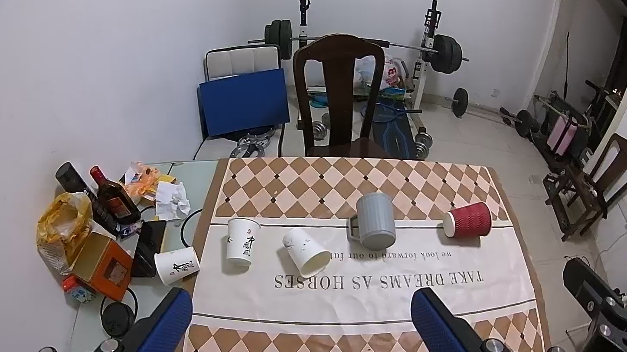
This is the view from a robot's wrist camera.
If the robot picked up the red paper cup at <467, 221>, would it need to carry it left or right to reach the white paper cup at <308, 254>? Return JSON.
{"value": "left"}

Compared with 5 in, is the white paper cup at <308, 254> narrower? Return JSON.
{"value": true}

